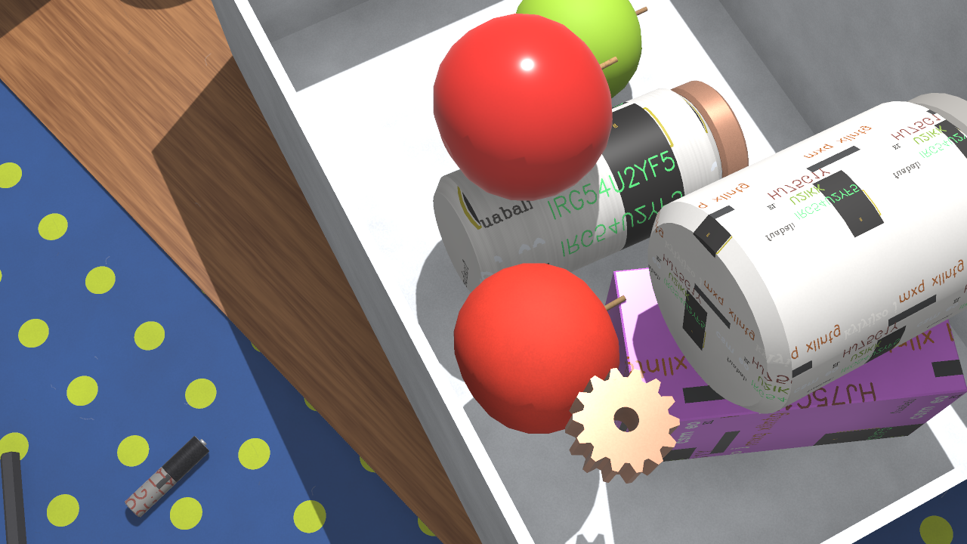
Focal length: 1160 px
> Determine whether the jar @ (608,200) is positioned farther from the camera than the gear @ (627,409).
Yes.
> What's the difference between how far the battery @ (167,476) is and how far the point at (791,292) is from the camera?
About 5.8 inches.
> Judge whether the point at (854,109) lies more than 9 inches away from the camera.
Yes.
